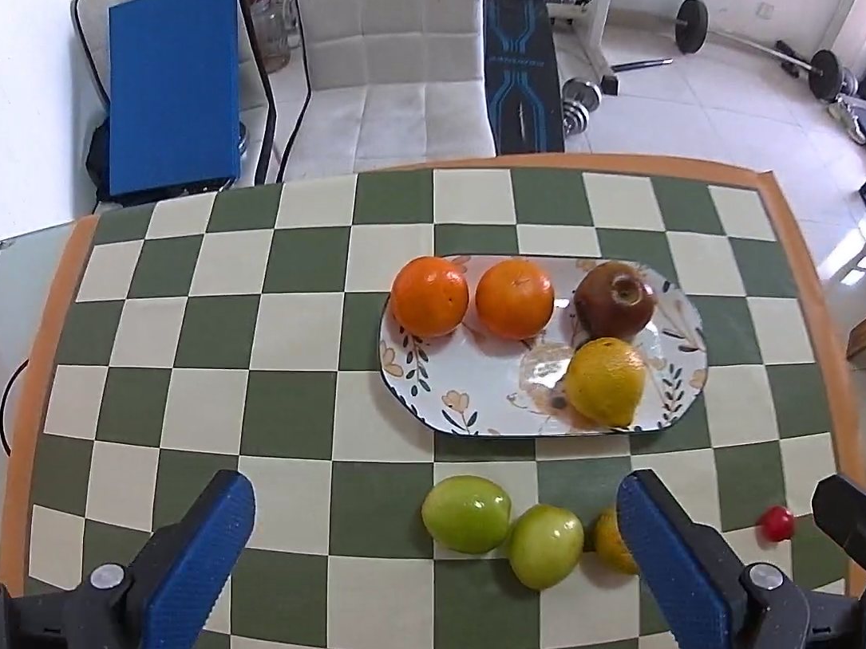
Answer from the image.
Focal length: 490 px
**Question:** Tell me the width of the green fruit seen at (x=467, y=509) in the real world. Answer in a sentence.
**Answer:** The green fruit seen at (x=467, y=509) is roughly 6.1 cm across.

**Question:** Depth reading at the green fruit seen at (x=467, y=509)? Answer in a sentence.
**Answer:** The distance from the camera to the green fruit seen at (x=467, y=509) is 31.7 cm.

